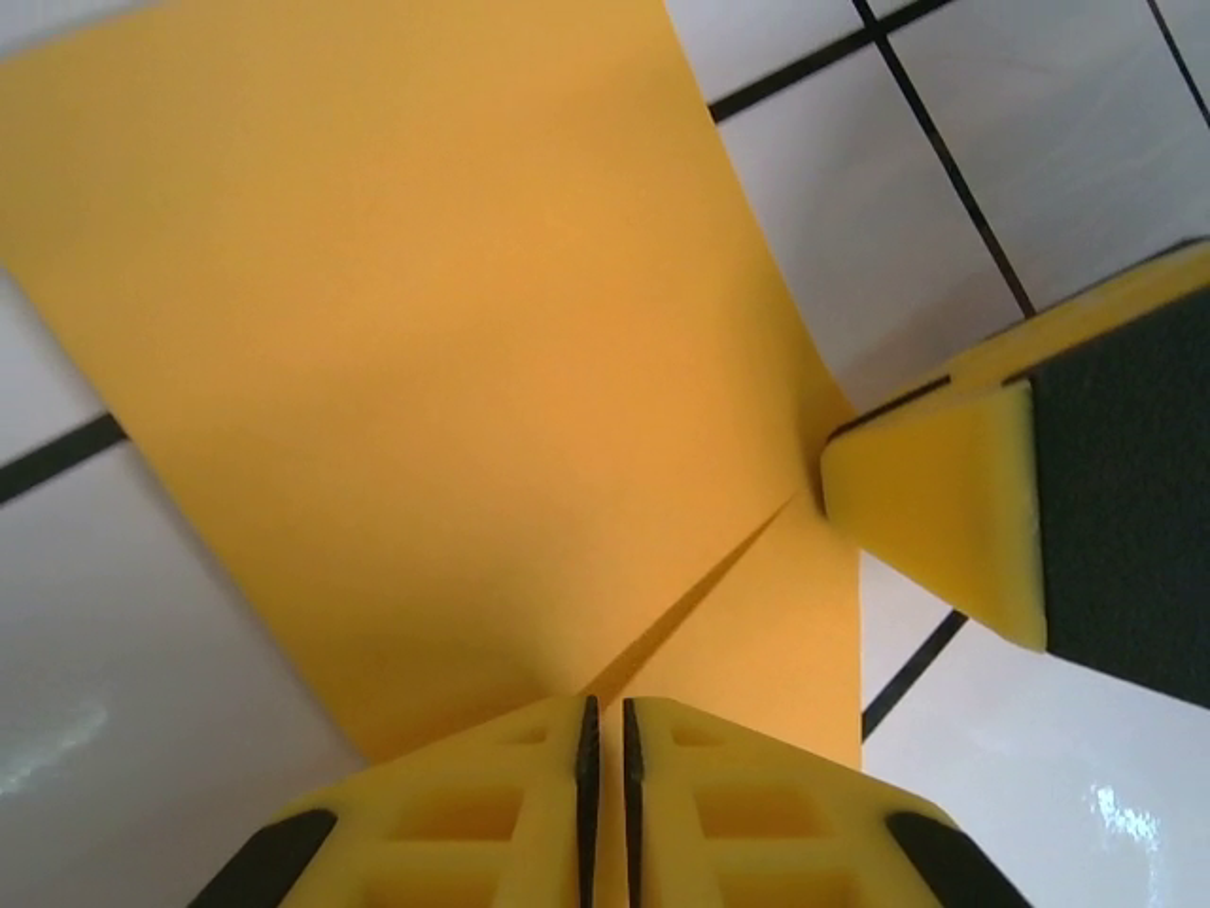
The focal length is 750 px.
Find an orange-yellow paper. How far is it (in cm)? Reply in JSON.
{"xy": [413, 282], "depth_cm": 10.3}
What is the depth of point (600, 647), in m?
0.108
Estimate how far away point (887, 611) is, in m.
0.131
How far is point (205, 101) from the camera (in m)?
0.095
